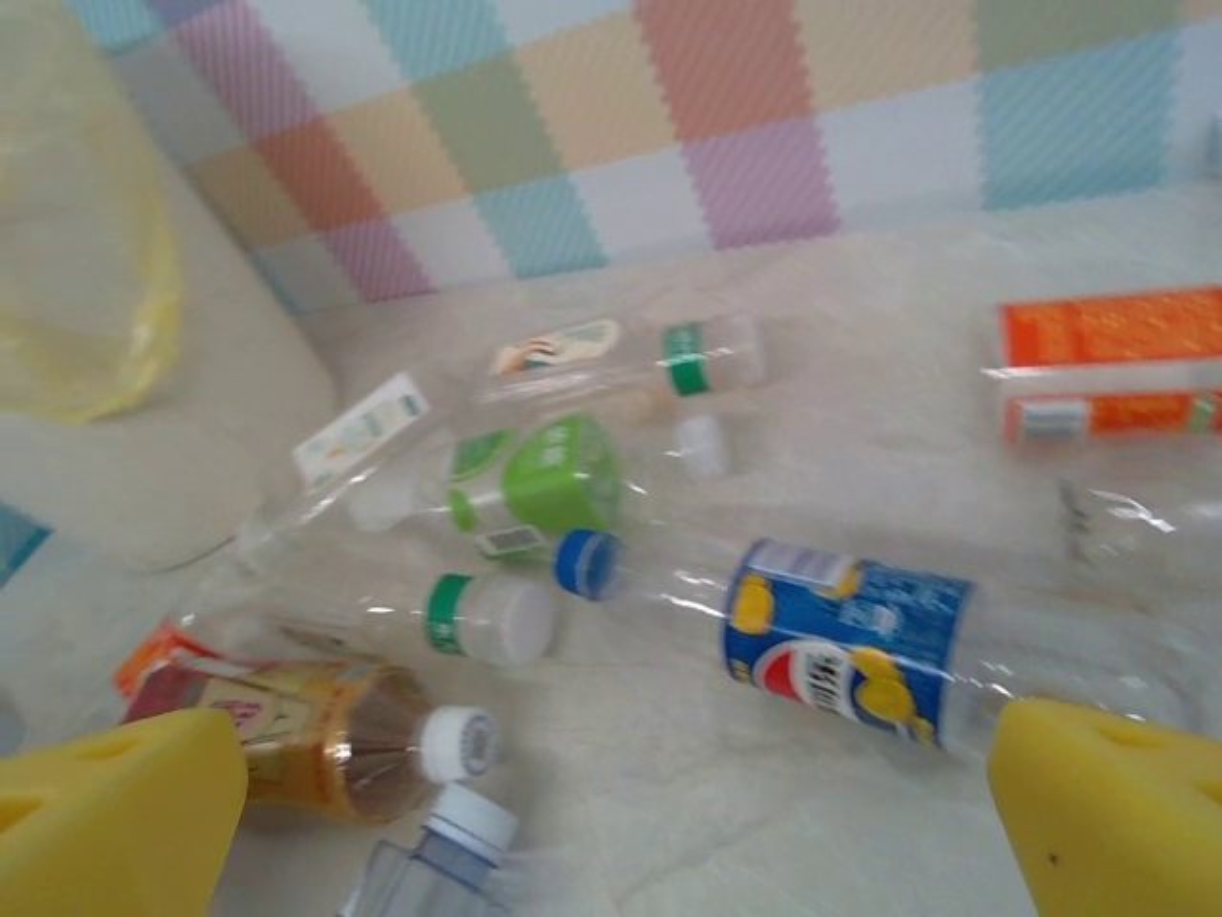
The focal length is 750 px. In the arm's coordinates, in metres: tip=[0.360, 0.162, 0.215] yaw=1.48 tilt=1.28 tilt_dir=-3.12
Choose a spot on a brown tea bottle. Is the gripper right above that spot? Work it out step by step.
Brown tea bottle: at (325, 736)
Going straight down, the gripper lands: below the picture
Error right in the picture ≈ -0.177 m
Error up in the picture ≈ 0.095 m
Picture right, in the arm's axes = (cos(yaw), sin(yaw)) = (cos(1.48), sin(1.48)) = (0.091, 0.996)
Picture up, in the arm's axes = (-sin(yaw), cos(yaw)) = (-0.996, 0.091)
Move = error right × picture right + error up × picture up = -0.177 × (0.091, 0.996) + 0.095 × (-0.996, 0.091) = (-0.111, -0.168) m
Target = tip + move = (0.360, 0.162) + (-0.111, -0.168) = (0.249, -0.006) m
Distance to move = √((-0.111)² + (-0.168)²) = 0.201 m
Lined up (within 0.02 m)? 0.201 ≥ 0.02, so no
